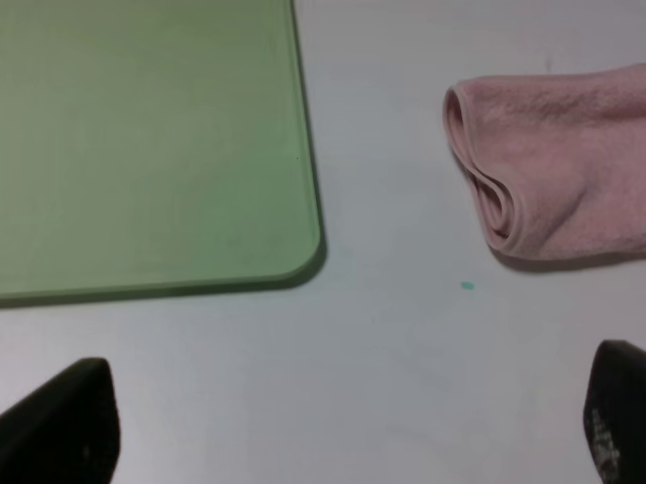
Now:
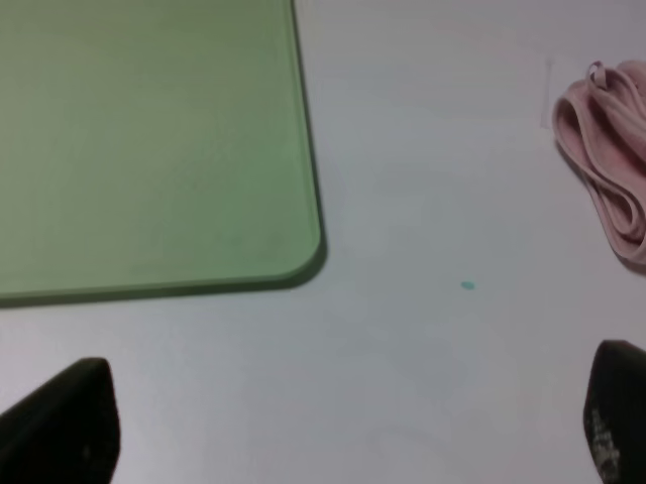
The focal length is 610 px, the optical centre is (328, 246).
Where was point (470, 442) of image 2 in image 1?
[470, 442]
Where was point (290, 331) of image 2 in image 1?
[290, 331]
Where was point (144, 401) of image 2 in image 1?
[145, 402]
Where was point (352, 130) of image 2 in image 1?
[352, 130]
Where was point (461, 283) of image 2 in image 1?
[461, 284]
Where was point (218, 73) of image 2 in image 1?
[218, 72]
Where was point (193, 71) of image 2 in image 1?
[193, 70]
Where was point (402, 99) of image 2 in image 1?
[402, 99]
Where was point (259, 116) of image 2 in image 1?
[259, 116]
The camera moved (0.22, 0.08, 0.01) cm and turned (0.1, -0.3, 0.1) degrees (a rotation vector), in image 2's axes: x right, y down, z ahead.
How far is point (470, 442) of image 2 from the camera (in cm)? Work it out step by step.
In image 1: (470, 442)
Lens distortion: small
With the camera's turn undone = (470, 442) rotated by (-0.1, 0.3, -0.1) degrees = (474, 443)
Shift in x = 474 - 470 = 4 px, too small to triangulate
Depth ≈ 36.2 cm
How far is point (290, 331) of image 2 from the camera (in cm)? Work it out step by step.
In image 1: (290, 331)
Lens distortion: small
With the camera's turn undone = (290, 331) rotated by (-0.1, 0.3, -0.1) degrees = (293, 332)
Shift in x = 293 - 290 = 3 px, too small to triangulate
Depth ≈ 39.7 cm
